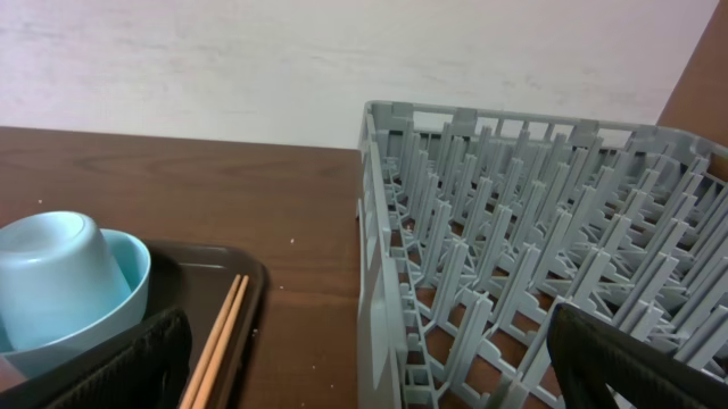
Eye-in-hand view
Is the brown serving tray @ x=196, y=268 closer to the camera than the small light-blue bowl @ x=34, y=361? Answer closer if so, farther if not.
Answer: farther
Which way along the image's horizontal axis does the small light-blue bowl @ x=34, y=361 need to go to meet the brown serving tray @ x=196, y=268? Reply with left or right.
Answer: right
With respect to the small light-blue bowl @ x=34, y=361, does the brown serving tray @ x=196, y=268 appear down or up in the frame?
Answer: up
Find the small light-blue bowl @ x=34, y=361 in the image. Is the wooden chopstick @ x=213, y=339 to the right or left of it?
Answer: right
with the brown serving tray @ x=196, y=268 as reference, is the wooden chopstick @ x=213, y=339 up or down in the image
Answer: down
